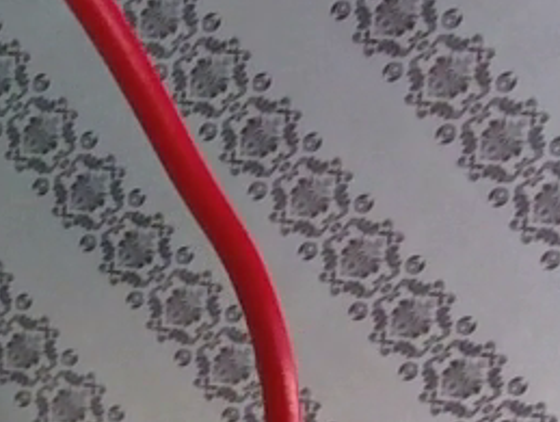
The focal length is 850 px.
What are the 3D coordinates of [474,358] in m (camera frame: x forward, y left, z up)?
(0.631, -0.147, -0.111)

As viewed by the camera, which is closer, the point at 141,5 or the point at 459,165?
the point at 459,165

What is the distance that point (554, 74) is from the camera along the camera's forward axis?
1.987ft

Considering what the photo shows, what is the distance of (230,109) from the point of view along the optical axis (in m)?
0.657

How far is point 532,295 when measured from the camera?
2.031ft

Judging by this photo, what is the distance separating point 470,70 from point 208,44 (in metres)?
0.197

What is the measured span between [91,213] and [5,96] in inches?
4.60

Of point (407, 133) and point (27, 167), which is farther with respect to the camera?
point (27, 167)

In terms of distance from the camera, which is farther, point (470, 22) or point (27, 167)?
point (27, 167)

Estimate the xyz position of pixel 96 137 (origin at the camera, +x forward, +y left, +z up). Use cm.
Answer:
(68.1, 14.4, 5.7)

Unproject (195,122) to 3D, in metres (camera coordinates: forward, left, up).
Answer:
(0.664, 0.064, 0.067)

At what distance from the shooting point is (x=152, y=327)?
2.236 feet

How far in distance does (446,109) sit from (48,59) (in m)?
0.313

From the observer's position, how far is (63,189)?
689 millimetres

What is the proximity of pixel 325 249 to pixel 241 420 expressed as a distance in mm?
154

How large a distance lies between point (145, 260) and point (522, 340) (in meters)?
0.297

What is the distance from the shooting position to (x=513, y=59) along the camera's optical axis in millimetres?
611

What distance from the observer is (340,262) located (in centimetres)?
64.7

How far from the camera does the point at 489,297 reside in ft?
2.053

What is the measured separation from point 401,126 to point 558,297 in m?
0.170

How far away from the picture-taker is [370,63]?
63.3cm
